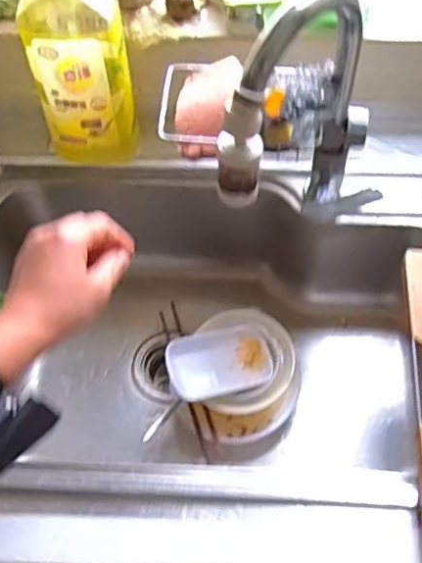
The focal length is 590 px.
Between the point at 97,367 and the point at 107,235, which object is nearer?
the point at 107,235

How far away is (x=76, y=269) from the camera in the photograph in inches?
18.46

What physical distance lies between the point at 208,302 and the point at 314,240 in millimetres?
193

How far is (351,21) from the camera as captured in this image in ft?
1.768

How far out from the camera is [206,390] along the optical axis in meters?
0.765

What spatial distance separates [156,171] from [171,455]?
0.394 metres

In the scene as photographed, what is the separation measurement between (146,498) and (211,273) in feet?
1.344

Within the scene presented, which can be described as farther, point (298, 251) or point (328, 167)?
point (298, 251)

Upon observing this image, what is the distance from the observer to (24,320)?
1.418 ft

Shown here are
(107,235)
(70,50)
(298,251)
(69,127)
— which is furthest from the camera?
(298,251)

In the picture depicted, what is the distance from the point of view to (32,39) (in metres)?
0.691

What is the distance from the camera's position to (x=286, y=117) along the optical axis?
631mm

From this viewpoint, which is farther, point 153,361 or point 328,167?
point 153,361

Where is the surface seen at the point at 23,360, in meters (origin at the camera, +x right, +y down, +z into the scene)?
(-0.135, 0.058, 0.426)

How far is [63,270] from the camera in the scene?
0.461m

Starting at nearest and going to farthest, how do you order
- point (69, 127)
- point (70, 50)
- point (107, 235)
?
point (107, 235)
point (70, 50)
point (69, 127)

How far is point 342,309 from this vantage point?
2.951 feet

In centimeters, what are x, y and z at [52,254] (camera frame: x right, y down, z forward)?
(-12.3, -2.0, 46.7)

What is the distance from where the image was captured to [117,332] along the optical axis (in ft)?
2.941

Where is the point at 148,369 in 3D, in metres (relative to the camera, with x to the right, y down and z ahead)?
(-0.094, 0.134, 0.882)

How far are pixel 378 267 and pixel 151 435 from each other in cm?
42.4

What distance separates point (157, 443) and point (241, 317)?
0.711ft

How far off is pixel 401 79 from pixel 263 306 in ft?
1.217
